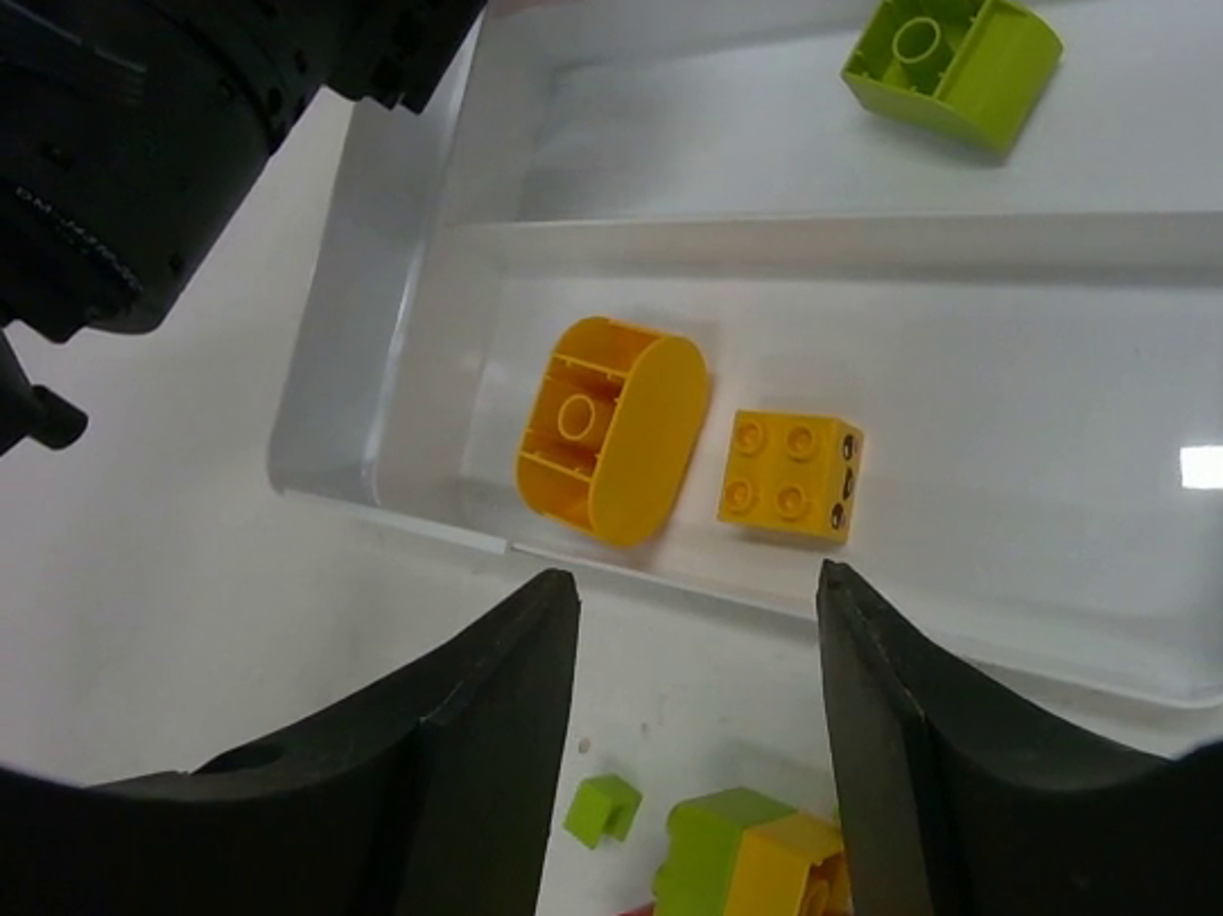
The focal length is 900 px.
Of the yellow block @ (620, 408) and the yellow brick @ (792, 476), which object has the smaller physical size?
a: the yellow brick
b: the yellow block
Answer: a: the yellow brick
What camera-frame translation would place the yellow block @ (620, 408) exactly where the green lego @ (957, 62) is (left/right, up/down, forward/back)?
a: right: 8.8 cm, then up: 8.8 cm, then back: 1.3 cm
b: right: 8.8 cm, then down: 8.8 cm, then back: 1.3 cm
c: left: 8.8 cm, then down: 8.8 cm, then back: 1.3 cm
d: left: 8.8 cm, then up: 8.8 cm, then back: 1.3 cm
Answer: a: right: 8.8 cm, then up: 8.8 cm, then back: 1.3 cm
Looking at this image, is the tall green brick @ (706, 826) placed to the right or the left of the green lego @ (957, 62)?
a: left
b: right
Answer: a: left
